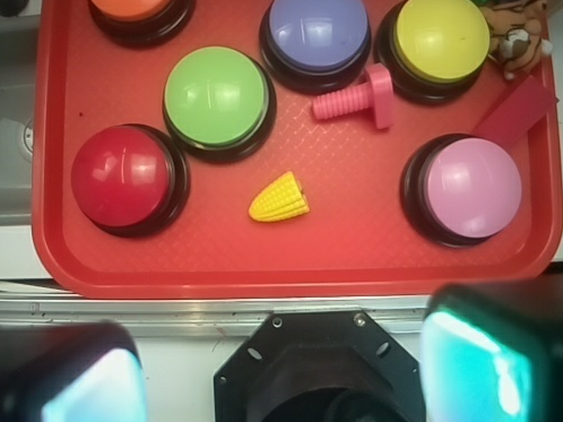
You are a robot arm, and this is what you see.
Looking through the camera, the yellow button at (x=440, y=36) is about 261 millimetres away.
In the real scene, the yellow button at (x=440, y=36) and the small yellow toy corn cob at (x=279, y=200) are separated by 166 millimetres, point to point.
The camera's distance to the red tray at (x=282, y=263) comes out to 288 millimetres.
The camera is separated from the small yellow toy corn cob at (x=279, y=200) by 268 millimetres.
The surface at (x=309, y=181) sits 291 millimetres from the camera.
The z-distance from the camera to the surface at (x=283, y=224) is 289 millimetres.
